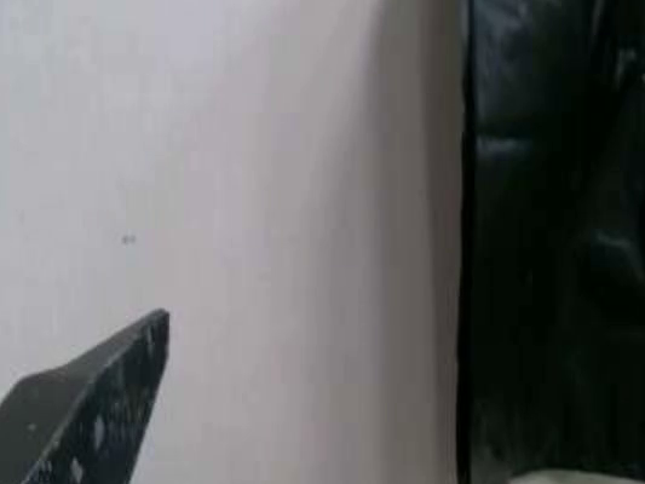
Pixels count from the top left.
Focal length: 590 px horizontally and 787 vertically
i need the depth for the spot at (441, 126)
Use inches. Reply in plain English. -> About 14.5 inches.
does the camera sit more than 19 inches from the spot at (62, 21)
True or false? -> False.
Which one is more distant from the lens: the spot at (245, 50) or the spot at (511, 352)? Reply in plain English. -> The spot at (245, 50), it's more distant.
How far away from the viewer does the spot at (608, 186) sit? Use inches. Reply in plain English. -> Roughly 13.0 inches from the viewpoint.
